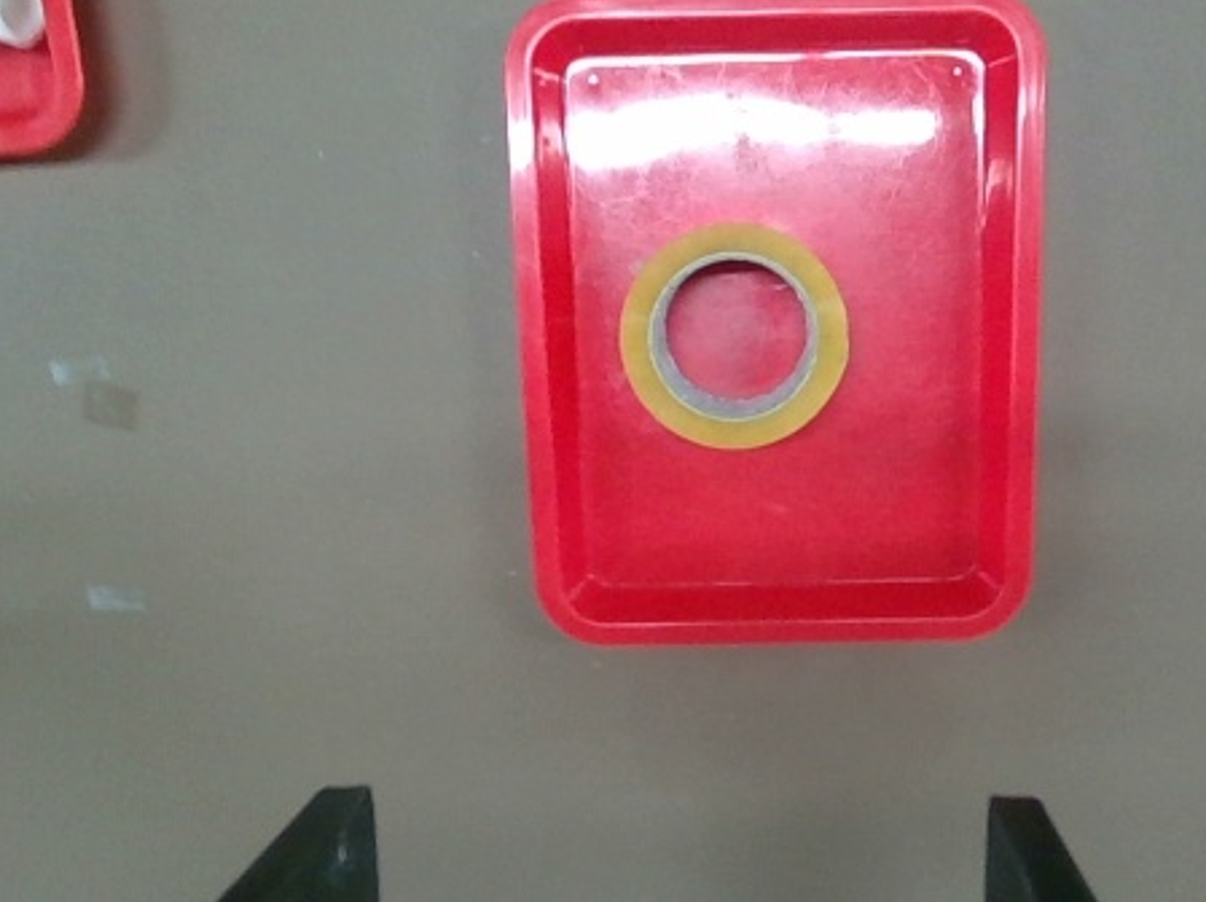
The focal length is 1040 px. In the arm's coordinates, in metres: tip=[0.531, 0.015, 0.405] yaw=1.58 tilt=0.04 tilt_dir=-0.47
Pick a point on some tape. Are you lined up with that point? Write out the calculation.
Tape: at (713, 422)
Going straight down, the gripper lands at: (744, 449)
Gap right in the image ≈ -0.016 m
Gap up in the image ≈ 0.013 m
Image right, in the arm's axes = (cos(yaw), sin(yaw)) = (cos(1.58), sin(1.58)) = (-0.009, 1.000)
Image up, in the arm's axes = (-sin(yaw), cos(yaw)) = (-1.000, -0.009)
Move = gap right × image right + gap up × image up = -0.016 × (-0.009, 1.000) + 0.013 × (-1.000, -0.009) = (-0.013, -0.016) m
New position = tip + move = (0.531, 0.015) + (-0.013, -0.016) = (0.518, -0.001) m
Length of the move = √((-0.013)² + (-0.016)²) = 0.021 m
Lined up (within 0.02 m)? 0.021 ≥ 0.02, so no
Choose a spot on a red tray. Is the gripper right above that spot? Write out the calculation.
Red tray: at (863, 122)
Going straight down, the gripper lands at: (744, 449)
Gap right in the image ≈ 0.063 m
Gap up in the image ≈ 0.163 m
Image right, in the arm's axes = (cos(yaw), sin(yaw)) = (cos(1.58), sin(1.58)) = (-0.009, 1.000)
Image up, in the arm's axes = (-sin(yaw), cos(yaw)) = (-1.000, -0.009)
Move = gap right × image right + gap up × image up = 0.063 × (-0.009, 1.000) + 0.163 × (-1.000, -0.009) = (-0.164, 0.062) m
New position = tip + move = (0.531, 0.015) + (-0.164, 0.062) = (0.367, 0.077) m
Length of the move = √((-0.164)² + 0.062²) = 0.175 m
Lined up (within 0.02 m)? 0.175 ≥ 0.02, so no
